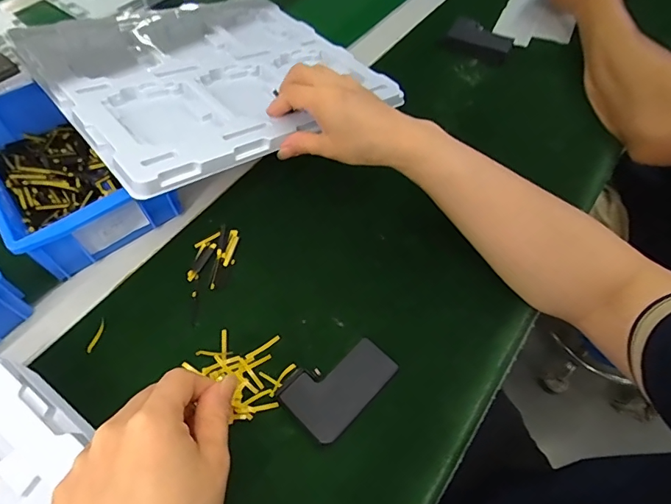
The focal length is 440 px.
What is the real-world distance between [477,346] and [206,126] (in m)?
0.306

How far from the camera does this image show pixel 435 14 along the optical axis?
0.616m

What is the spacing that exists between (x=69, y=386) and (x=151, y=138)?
20.8cm

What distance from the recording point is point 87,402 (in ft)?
1.062

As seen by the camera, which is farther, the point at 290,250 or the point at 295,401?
the point at 290,250

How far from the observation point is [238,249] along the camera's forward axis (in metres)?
0.398

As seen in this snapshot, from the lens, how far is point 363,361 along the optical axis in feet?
1.099

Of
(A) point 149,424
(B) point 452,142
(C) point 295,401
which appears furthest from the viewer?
(B) point 452,142

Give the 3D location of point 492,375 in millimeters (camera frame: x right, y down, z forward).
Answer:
(120, 95, 332)

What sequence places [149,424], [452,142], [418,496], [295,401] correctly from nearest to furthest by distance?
[149,424], [418,496], [295,401], [452,142]

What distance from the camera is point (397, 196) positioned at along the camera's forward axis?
0.424 meters

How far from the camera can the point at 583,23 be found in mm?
590

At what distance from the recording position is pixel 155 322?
35.9cm

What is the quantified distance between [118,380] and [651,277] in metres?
0.406

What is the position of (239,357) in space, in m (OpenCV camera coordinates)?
(-0.075, 0.082, 0.341)

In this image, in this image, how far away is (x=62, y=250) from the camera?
0.357 m

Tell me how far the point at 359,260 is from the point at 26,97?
1.221 feet

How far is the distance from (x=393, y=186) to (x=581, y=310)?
19.9 centimetres

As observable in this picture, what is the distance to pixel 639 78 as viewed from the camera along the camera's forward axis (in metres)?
0.440

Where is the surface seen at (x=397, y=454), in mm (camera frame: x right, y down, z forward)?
(43, 141, 302)

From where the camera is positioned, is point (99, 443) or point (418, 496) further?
point (418, 496)

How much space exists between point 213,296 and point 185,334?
0.038 metres
